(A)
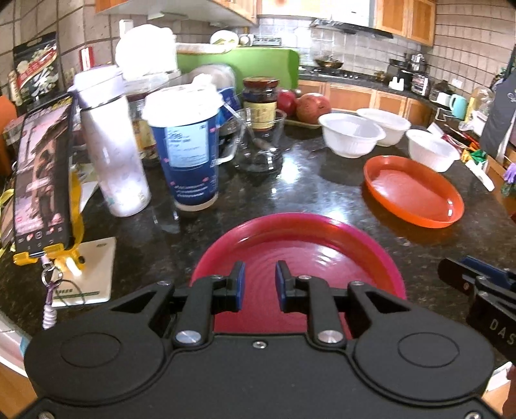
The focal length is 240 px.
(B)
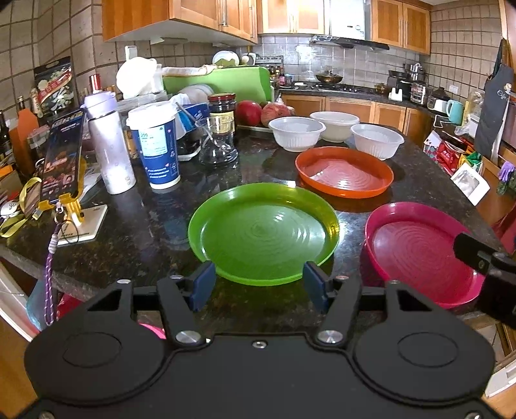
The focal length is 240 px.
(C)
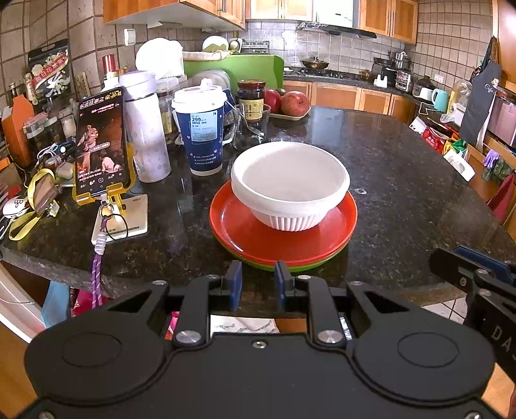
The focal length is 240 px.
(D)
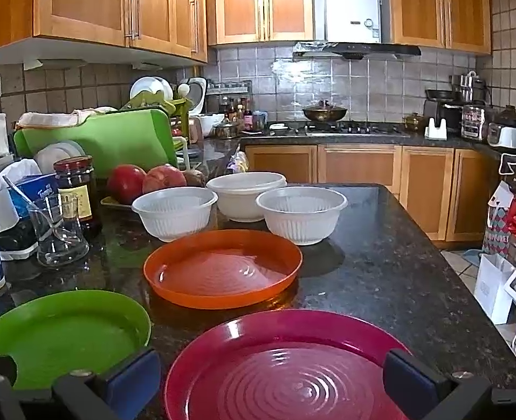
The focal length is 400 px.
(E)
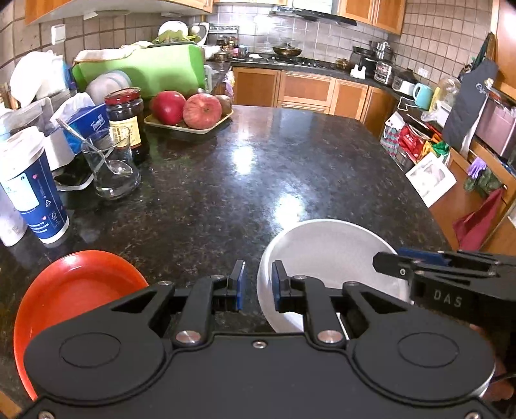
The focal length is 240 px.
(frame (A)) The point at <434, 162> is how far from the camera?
Maybe 375 millimetres.
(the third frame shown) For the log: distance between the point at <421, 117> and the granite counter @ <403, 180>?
About 2411 millimetres.
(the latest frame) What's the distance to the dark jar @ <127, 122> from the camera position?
Close to 332 millimetres.
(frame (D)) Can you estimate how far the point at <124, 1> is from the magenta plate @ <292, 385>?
About 1508 millimetres apart.
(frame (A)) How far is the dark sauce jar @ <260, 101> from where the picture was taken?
Looks like 401 millimetres.
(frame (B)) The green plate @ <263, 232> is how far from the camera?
Depth: 316 millimetres.
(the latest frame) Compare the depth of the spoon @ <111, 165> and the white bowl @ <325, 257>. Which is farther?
The spoon, by depth.
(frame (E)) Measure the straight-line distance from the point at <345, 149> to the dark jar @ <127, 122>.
Looks like 437 millimetres.
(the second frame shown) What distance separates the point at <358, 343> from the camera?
It's roughly 53 millimetres from the lens.
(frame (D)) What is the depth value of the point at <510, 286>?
I'd estimate 1505 millimetres.
